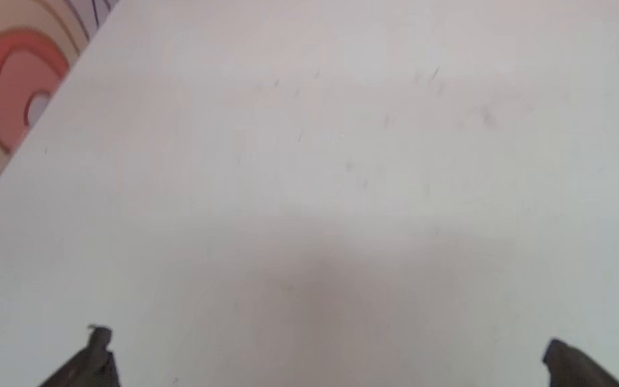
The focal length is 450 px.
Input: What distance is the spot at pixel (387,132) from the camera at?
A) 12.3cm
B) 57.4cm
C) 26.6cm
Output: C
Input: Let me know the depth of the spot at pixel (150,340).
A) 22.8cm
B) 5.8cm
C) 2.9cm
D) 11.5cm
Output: A
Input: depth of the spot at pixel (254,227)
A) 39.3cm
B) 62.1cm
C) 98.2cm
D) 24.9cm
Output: D
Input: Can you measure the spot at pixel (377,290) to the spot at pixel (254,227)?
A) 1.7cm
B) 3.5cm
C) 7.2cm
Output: C
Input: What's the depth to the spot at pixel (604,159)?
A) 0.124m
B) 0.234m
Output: B
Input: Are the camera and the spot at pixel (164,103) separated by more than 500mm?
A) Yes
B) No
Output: B
